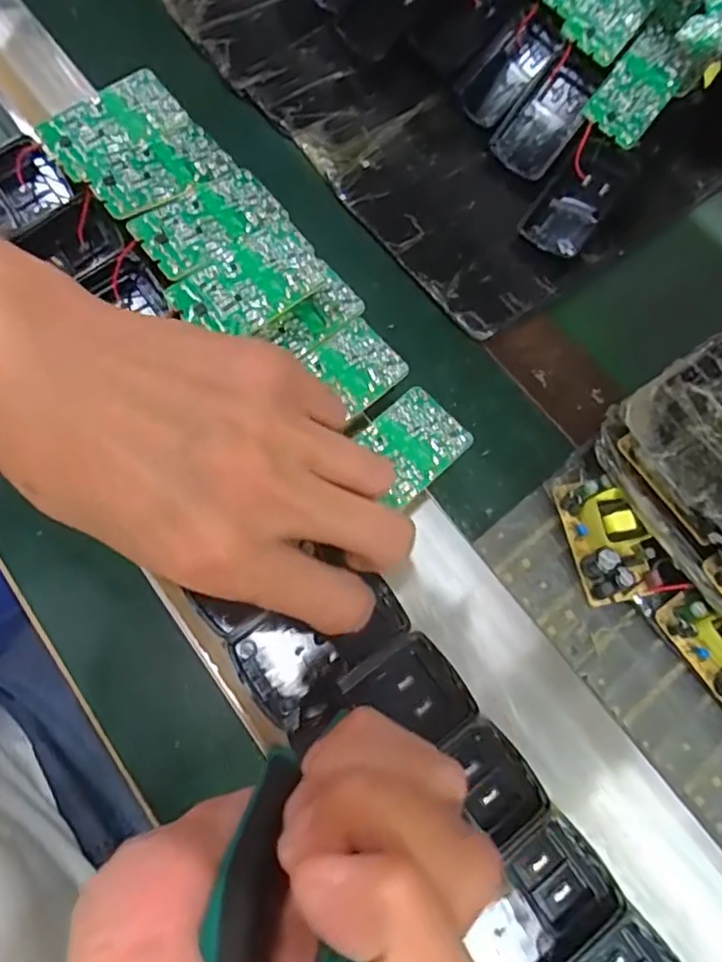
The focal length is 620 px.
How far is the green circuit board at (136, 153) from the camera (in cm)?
28.2
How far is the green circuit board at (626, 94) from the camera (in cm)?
36.7
